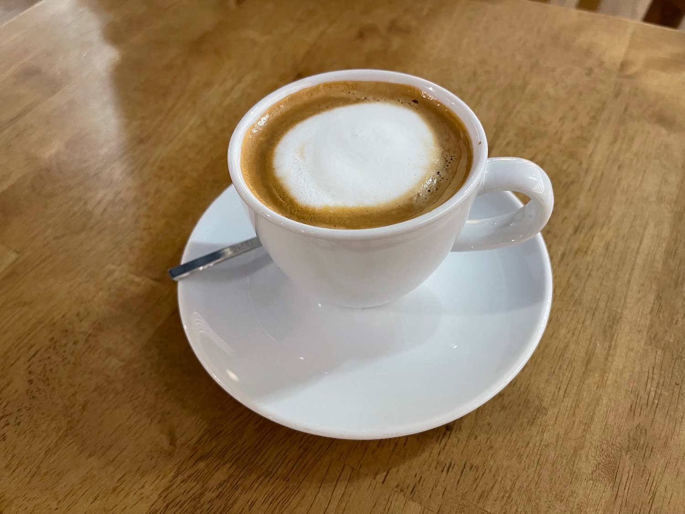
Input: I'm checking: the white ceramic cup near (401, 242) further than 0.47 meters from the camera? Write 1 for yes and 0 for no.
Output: 0
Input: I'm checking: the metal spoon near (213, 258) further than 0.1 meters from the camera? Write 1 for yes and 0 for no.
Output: 1
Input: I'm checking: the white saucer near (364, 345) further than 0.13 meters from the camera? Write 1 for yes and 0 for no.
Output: 1
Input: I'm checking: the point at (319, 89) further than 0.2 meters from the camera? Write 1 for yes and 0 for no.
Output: 1
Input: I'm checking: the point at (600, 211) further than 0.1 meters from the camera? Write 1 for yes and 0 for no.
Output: 1
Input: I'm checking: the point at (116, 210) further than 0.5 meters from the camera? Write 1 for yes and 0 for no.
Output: 0
